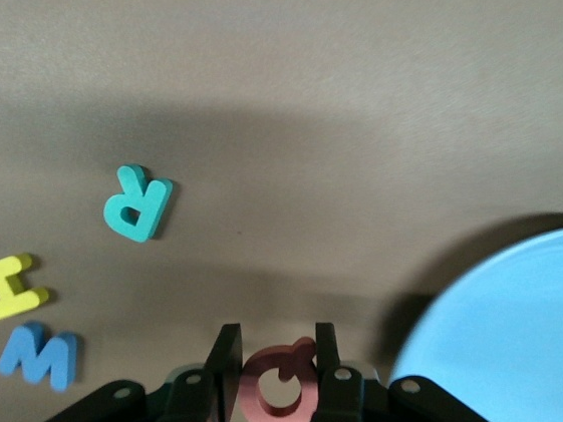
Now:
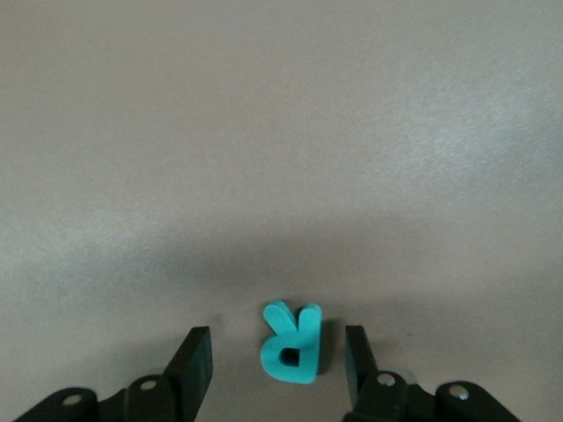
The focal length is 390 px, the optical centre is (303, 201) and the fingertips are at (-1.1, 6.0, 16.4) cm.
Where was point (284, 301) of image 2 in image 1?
[141, 167]
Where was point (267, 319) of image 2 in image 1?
[120, 177]
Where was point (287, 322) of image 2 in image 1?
[136, 186]
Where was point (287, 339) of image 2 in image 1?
[132, 200]
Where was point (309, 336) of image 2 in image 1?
[152, 204]
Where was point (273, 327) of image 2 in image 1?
[123, 186]
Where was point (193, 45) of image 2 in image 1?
out of view
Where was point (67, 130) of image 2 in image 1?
out of view
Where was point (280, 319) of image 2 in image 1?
[131, 181]
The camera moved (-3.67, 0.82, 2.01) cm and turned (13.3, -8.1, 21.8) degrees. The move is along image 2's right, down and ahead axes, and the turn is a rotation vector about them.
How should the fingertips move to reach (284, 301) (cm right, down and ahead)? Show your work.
In image 1: (141, 167)
Lens distortion: small
Corrected for the turn = (141, 167) rotated by (-13.3, 8.1, -21.8) degrees = (214, 307)
Disparity in x = 214 - 284 = -70 px
Pixels from centre = 214 - 303 = -89 px
Depth = (focal length · move right - pixels from centre · move ahead) / disparity = (390 · (-3.67) - (-89) · 2.01) / (-70) = (-1431.3 - (-178.89)) / (-70) = -1252.41 / (-70) = 17.9 cm
Right of the camera = (x - centre x) · depth / focal length = (284 - 303) · 17.9 / 390 = -0.9 cm
Down from the camera = (y - centre y) · depth / focal length = (301 - 201) · 17.9 / 390 = 4.6 cm
Offset = (right, down, depth) - fingertips = (-0.9, 4.6, 17.9) - (-1.1, 6.0, 16.4) = (0.2, -1.4, 1.5) cm
Would the fingertips close on that exact spot? no
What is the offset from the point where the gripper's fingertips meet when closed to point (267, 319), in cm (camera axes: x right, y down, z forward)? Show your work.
In image 1: (120, 177)
Lens distortion: small
Corrected for the turn = (120, 177) rotated by (-13.3, 8.1, -21.8) degrees = (199, 324)
Disparity in x = 199 - 267 = -68 px
Pixels from centre = 199 - 303 = -104 px
Depth = (focal length · move right - pixels from centre · move ahead) / disparity = (390 · (-3.67) - (-104) · 2.01) / (-68) = (-1431.3 - (-209.04)) / (-68) = -1222.26 / (-68) = 18.0 cm
Right of the camera = (x - centre x) · depth / focal length = (267 - 303) · 18.0 / 390 = -1.7 cm
Down from the camera = (y - centre y) · depth / focal length = (319 - 201) · 18.0 / 390 = 5.4 cm
Offset = (right, down, depth) - fingertips = (-1.7, 5.4, 18.0) - (-1.1, 6.0, 16.4) = (-0.6, -0.6, 1.6) cm
Would the fingertips close on that exact spot? no
